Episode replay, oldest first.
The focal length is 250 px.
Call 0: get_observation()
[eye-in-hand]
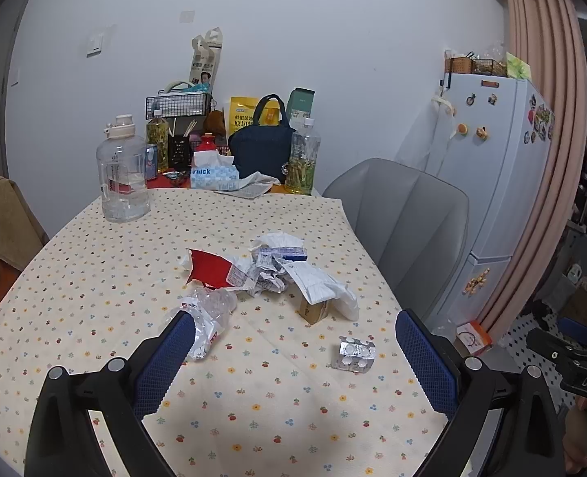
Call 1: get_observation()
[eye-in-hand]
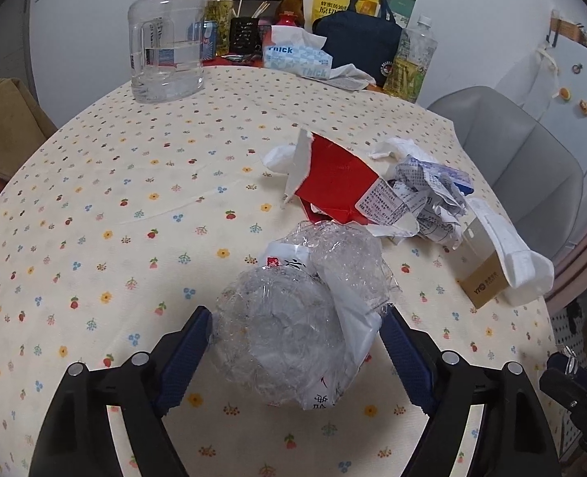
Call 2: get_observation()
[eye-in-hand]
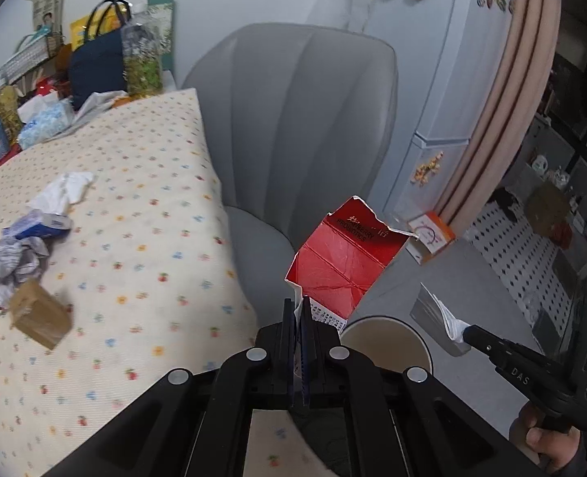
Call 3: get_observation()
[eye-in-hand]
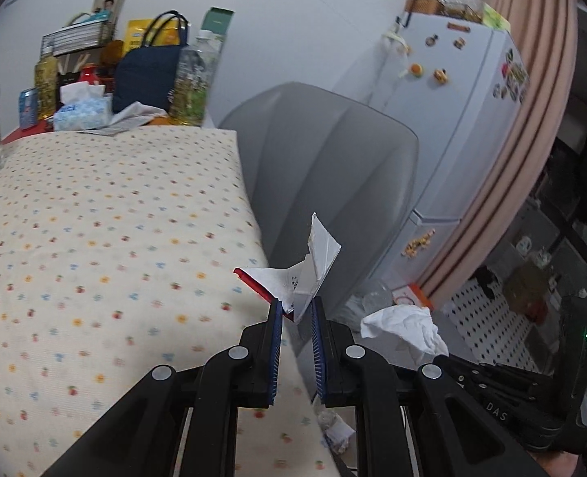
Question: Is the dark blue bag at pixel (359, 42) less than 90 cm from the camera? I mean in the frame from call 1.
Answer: yes

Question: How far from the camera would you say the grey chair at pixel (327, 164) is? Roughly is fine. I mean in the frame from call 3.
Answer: about 52 cm

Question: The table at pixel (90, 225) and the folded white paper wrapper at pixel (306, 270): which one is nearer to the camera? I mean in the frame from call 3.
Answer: the folded white paper wrapper

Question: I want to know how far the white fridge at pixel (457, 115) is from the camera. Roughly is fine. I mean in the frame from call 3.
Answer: about 67 cm

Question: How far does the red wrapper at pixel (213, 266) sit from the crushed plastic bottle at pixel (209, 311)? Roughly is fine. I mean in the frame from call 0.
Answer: about 8 cm

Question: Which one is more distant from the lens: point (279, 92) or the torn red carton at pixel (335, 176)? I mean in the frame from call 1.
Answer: point (279, 92)

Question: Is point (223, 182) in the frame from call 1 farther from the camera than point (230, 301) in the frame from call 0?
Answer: no

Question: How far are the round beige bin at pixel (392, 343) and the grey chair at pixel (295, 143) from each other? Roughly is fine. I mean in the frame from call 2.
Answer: about 50 cm

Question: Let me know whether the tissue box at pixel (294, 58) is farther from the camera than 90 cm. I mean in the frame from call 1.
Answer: no

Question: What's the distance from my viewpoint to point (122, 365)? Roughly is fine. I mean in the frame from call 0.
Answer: about 6 cm

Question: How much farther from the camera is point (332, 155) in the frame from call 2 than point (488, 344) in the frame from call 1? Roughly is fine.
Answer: 26 cm

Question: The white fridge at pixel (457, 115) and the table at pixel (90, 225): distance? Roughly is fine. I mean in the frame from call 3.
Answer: about 101 cm

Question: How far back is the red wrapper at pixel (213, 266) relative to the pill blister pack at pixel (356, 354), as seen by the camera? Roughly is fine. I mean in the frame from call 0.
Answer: about 8 cm

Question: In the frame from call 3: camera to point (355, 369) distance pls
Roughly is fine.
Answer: about 7 cm

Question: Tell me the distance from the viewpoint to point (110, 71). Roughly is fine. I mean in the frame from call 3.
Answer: about 52 cm

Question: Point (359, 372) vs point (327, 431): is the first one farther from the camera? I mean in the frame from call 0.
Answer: yes

